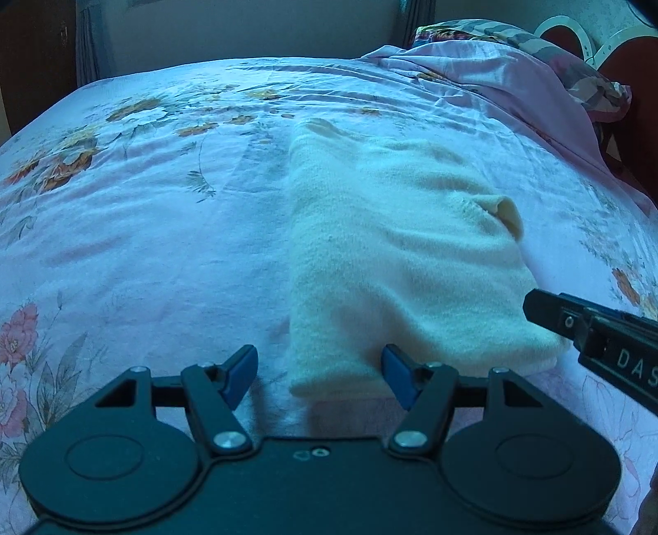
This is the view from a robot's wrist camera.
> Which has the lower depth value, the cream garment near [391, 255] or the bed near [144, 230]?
Closer: the cream garment
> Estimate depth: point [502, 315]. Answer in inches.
Depth: 6.4 in.
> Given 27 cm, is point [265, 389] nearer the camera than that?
yes
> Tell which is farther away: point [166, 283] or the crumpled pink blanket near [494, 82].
That would be the crumpled pink blanket near [494, 82].
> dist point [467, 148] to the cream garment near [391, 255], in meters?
Around 0.324 m, point to point.
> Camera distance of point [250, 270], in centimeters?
Estimated at 19.6 cm.
